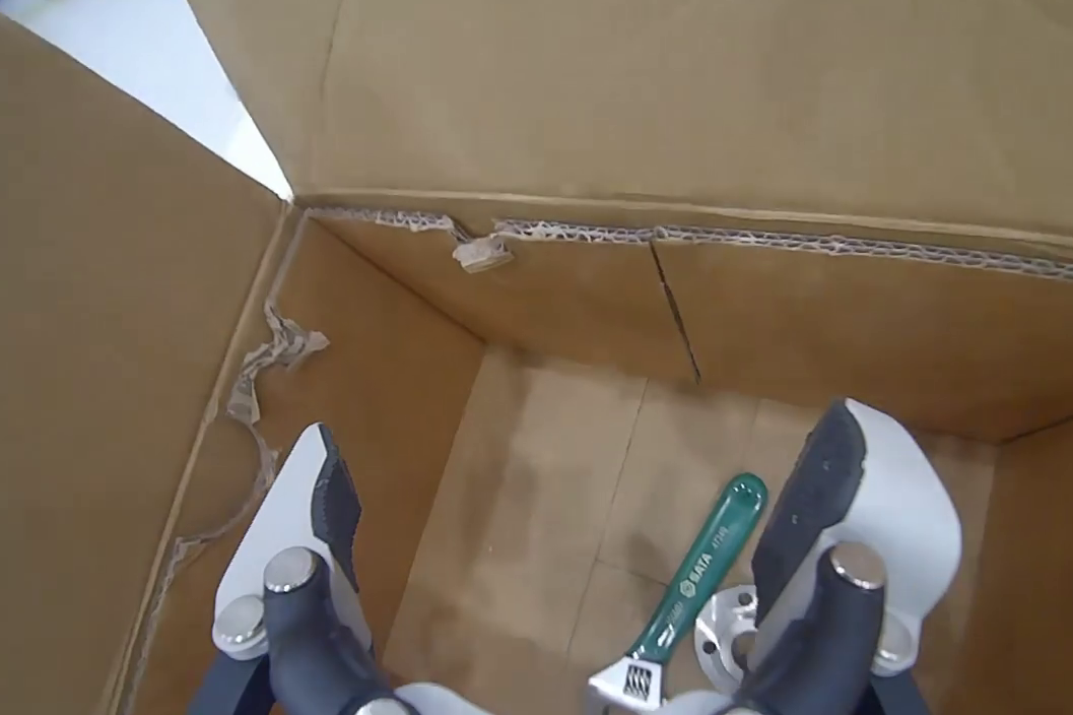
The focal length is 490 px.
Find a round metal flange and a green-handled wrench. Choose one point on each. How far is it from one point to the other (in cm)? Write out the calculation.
Round metal flange: at (726, 622), depth ~ 23.2 cm
Green-handled wrench: at (630, 685), depth ~ 24.6 cm
Difference across the image ~ 5.9 cm
Depth difference = 24.6 - 23.2 = 1.4 cm
Distance = sqrt(difference across the image**2 + depth difference**2) = sqrt(5.9**2 + 1.4**2) = 6.1 cm
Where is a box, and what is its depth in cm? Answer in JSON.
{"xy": [776, 156], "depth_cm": 10.1}
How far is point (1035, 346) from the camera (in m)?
0.129
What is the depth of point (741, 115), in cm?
9.6
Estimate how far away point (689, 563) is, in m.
0.246
